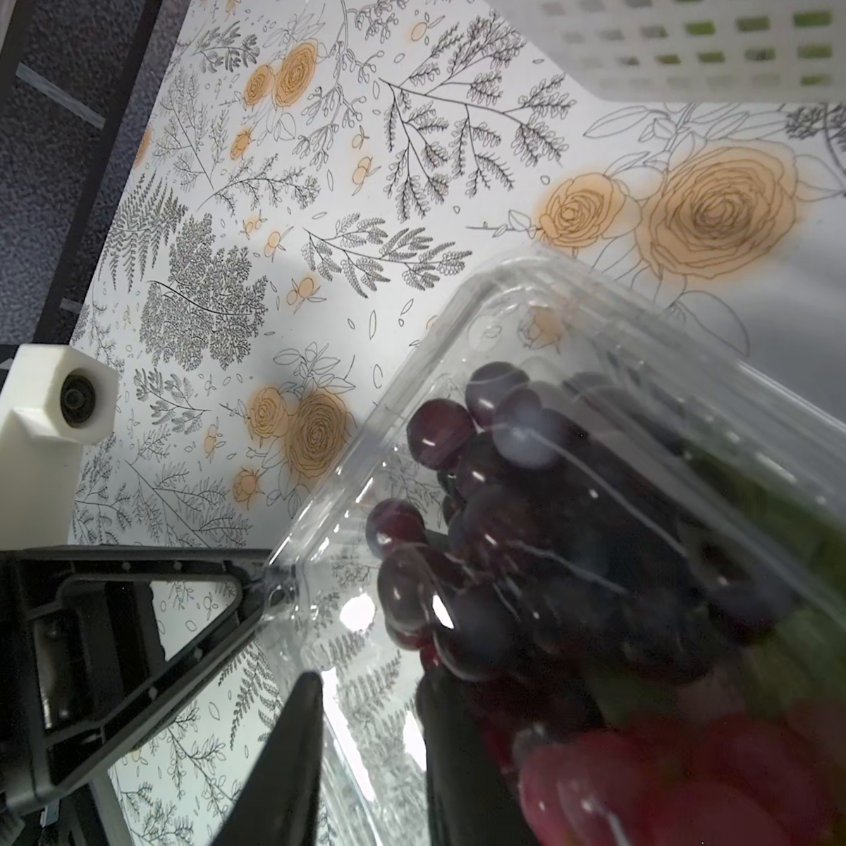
What translation of the gripper, in its own frame, lands the fingertips on the filled container located at (527, 314), in m?
right by 0.059 m; up by 0.043 m; forward by 0.114 m

